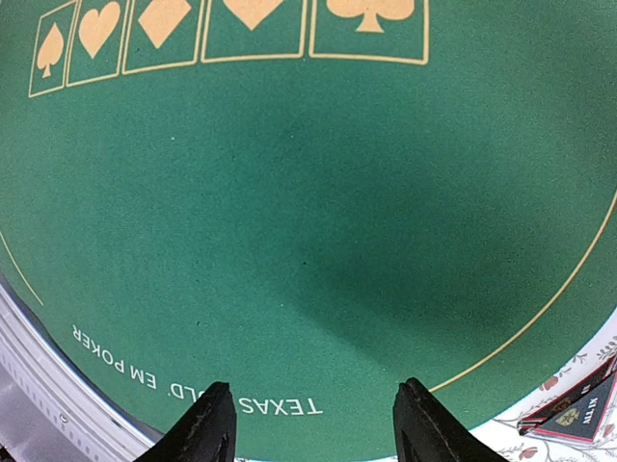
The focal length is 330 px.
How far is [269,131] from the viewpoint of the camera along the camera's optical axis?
0.118 meters

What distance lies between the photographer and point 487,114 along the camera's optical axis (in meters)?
0.100

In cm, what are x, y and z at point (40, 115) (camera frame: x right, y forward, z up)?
(-16.2, 14.2, 6.9)

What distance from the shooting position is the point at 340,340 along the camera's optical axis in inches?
5.15

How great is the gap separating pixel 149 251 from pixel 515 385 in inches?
7.14

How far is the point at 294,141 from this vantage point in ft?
0.384

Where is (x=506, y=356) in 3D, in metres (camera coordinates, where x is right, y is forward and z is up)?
(0.085, 0.117, -0.055)

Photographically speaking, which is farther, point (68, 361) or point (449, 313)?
point (68, 361)

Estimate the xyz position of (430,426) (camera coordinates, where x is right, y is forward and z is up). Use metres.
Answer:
(0.029, 0.066, -0.048)

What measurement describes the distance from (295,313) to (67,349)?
182 millimetres

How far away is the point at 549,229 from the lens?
10.3 cm

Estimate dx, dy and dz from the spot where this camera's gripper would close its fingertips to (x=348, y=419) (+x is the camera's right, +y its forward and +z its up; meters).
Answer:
(0.017, 0.046, -0.039)

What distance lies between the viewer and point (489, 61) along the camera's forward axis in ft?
0.313

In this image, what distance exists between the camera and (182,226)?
0.442 ft

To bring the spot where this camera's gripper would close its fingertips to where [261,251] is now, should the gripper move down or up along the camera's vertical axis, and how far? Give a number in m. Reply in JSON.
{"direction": "up", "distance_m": 0.043}

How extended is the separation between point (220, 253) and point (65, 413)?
0.248m

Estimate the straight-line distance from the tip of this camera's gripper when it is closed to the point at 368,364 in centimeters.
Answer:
4.4

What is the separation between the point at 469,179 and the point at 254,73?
0.290 feet

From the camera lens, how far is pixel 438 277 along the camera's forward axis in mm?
117

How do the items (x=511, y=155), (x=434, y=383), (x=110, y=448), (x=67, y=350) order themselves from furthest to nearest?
(x=110, y=448) → (x=67, y=350) → (x=434, y=383) → (x=511, y=155)

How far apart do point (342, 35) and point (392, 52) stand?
1.9 centimetres

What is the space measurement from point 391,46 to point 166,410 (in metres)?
0.220

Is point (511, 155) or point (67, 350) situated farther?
point (67, 350)

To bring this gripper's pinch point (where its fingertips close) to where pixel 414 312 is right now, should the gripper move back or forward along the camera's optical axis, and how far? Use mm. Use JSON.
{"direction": "forward", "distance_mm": 28}

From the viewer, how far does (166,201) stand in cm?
13.4

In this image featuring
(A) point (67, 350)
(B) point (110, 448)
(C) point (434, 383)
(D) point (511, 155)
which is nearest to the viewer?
(D) point (511, 155)

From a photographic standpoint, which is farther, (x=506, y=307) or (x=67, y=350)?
(x=67, y=350)
